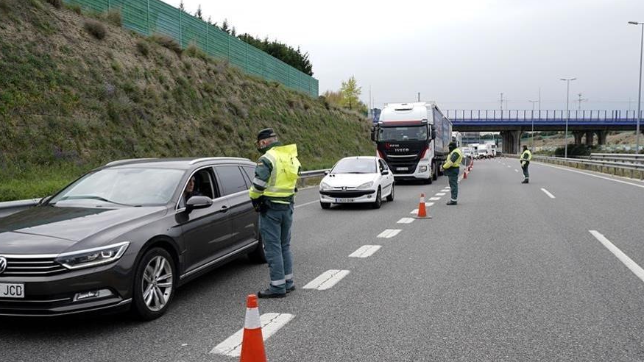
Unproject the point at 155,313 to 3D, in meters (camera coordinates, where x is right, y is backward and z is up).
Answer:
(-1.49, -5.44, -1.19)

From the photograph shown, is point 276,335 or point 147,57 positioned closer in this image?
point 276,335

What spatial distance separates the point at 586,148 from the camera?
243 ft

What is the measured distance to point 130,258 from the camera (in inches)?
201

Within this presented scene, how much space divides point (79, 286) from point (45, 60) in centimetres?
1678

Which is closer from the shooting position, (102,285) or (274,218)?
(102,285)

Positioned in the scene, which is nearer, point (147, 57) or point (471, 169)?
point (147, 57)

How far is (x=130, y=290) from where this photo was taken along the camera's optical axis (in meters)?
5.09

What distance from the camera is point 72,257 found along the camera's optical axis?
15.7 feet

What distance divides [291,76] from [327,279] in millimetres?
39251

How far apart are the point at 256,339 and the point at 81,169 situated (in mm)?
14485

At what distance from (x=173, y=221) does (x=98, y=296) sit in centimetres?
123

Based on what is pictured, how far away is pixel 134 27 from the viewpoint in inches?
1069

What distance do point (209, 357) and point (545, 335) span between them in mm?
2634

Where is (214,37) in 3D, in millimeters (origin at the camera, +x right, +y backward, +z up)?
(-5919, -33784, 7886)

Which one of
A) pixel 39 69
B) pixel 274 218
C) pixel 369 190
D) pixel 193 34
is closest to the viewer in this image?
pixel 274 218

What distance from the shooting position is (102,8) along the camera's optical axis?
2559cm

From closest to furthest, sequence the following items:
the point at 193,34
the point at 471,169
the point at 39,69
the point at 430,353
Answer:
the point at 430,353 → the point at 39,69 → the point at 193,34 → the point at 471,169

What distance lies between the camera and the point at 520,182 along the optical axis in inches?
1008

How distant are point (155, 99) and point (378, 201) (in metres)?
12.1

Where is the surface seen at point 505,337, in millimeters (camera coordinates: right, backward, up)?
(1452, -4723, -1240)

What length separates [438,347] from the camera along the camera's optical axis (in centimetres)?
452

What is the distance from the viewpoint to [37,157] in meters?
16.2
